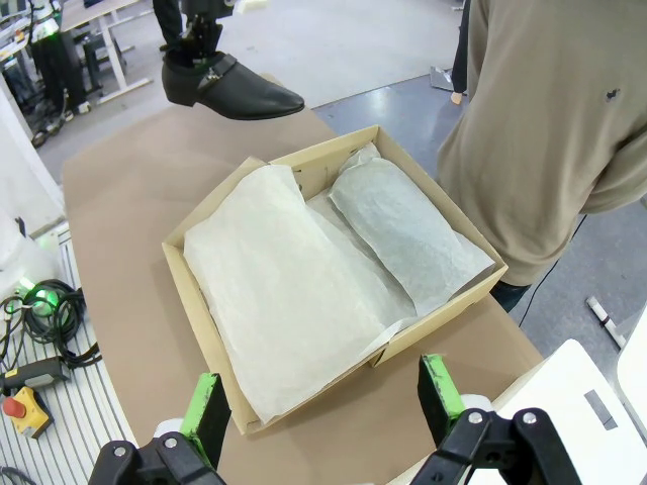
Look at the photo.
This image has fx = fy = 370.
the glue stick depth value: Glue stick not found
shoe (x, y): (233,90)
